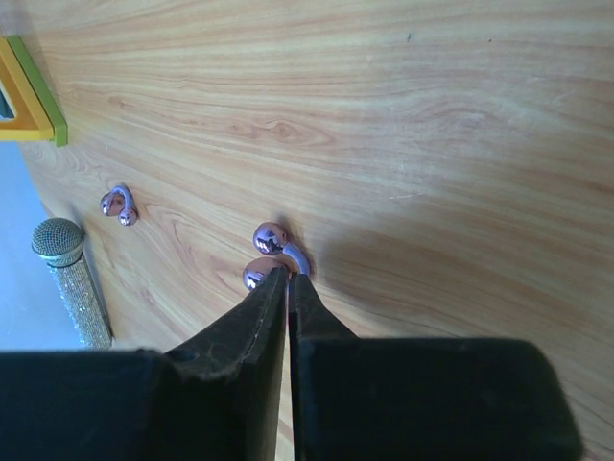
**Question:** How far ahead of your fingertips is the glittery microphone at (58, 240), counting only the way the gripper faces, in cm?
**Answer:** 18.7 cm or so.

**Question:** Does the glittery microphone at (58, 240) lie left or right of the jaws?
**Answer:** Left, I think.

